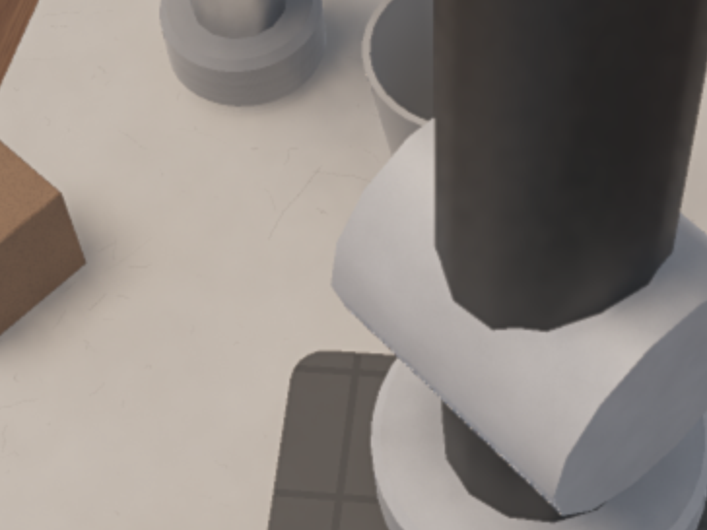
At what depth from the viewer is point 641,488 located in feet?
2.473

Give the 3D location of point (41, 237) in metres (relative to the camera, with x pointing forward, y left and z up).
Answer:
(0.831, 0.135, 0.012)

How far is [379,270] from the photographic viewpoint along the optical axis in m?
0.660

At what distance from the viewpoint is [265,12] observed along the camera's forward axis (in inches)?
34.70

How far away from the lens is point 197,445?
81.9 centimetres

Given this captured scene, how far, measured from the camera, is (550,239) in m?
0.578

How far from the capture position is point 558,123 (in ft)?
1.737

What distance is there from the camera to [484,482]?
29.04 inches

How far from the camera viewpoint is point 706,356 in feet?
2.153

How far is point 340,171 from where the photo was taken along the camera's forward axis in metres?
0.889
